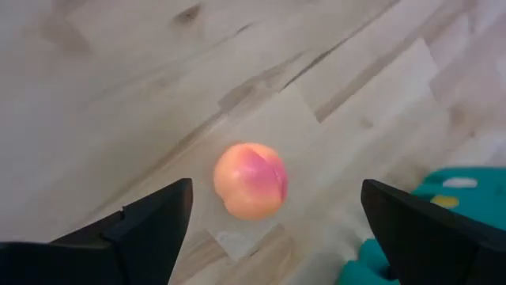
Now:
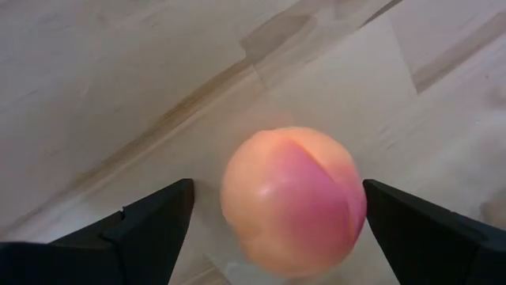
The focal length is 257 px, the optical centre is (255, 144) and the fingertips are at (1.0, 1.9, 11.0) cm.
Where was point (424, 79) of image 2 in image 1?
[322, 114]
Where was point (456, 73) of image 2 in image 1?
[340, 109]
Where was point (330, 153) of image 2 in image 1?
[267, 152]
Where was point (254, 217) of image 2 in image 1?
[231, 186]
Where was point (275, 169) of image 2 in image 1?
[240, 162]
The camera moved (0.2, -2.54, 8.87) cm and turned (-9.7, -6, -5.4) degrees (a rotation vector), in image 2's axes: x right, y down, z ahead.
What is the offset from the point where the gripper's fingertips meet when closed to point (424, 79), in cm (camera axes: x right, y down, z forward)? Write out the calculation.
Same point in image 1: (322, 114)
Lens distortion: small
With the camera's turn undone = (322, 114) rotated by (9.7, 6, 5.4) degrees = (359, 75)
Shift in x = 359 - 424 = -65 px
Pixels from centre = 359 - 255 = 104 px
Depth = (focal length * move right - pixels from centre * move ahead) / shift = (257 * 0.2 - 104 * 8.87) / (-65) = (51.4 - 922.48) / (-65) = -871.08 / (-65) = 13.4 cm
Right of the camera: about 9.0 cm
Down from the camera: about -3.4 cm
From the fingertips = (right, down, depth) - fingertips = (9.0, -3.4, 13.4) - (1.0, 1.9, 11.0) = (8.0, -5.3, 2.4) cm
Between the fingers? no
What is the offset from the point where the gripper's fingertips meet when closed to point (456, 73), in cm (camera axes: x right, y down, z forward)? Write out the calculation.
Same point in image 1: (340, 109)
Lens distortion: small
With the camera's turn undone = (340, 109) rotated by (9.7, 6, 5.4) degrees = (380, 71)
Shift in x = 380 - 456 = -76 px
Pixels from centre = 380 - 255 = 125 px
Depth = (focal length * move right - pixels from centre * move ahead) / shift = (257 * 0.2 - 125 * 8.87) / (-76) = (51.4 - 1108.75) / (-76) = -1057.35 / (-76) = 13.9 cm
Right of the camera: about 11.1 cm
Down from the camera: about -3.9 cm
From the fingertips = (right, down, depth) - fingertips = (11.1, -3.9, 13.9) - (1.0, 1.9, 11.0) = (10.1, -5.8, 2.9) cm
Between the fingers? no
